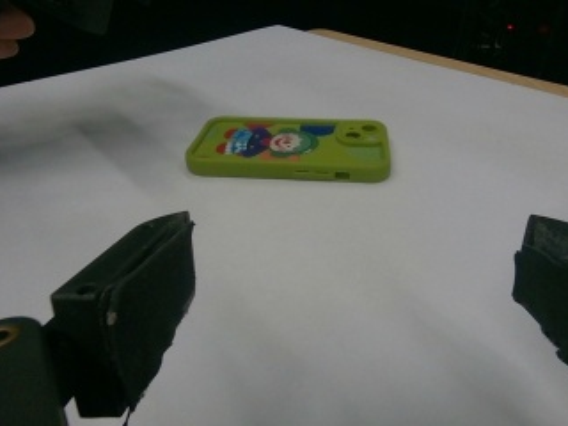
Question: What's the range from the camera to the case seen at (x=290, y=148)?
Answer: 0.292 m

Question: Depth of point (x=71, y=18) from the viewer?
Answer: 0.230 m

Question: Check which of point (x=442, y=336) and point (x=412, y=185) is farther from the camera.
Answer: Point (x=412, y=185)

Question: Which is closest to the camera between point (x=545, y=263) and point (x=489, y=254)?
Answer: Point (x=545, y=263)

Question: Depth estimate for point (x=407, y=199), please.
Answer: 0.251 m

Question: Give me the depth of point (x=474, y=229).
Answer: 0.222 m

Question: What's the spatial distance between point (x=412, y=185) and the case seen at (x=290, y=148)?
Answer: 0.095 m

